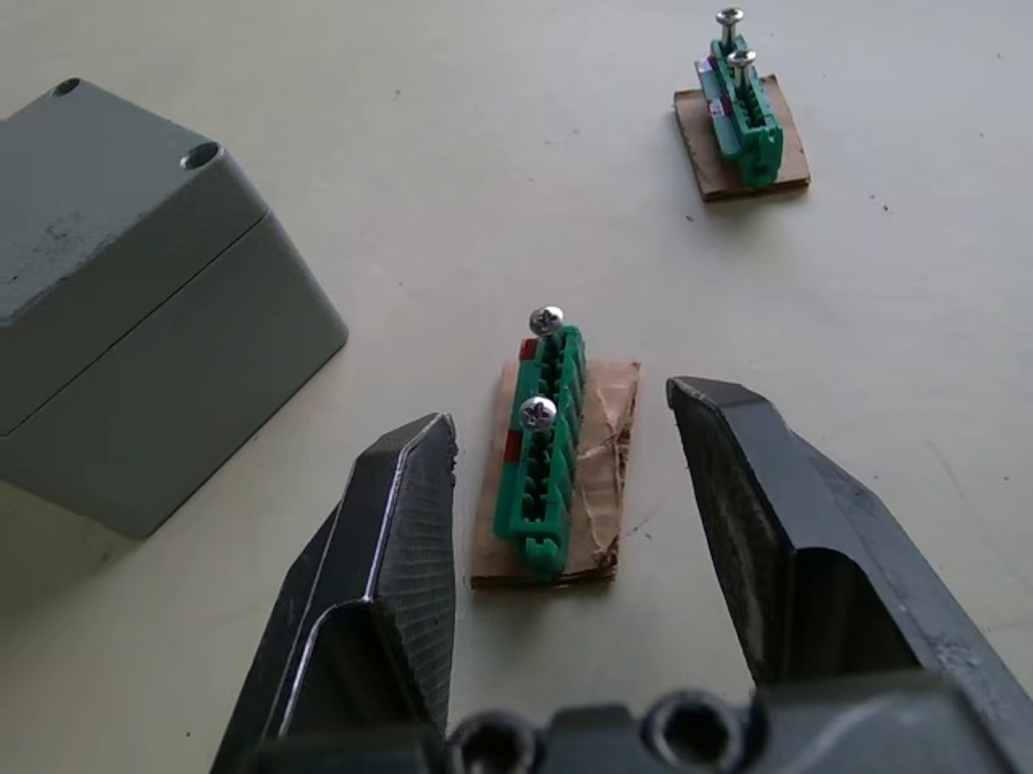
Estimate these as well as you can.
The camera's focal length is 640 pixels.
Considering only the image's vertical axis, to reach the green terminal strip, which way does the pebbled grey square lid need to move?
down
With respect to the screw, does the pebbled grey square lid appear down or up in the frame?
up
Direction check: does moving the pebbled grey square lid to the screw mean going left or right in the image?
right
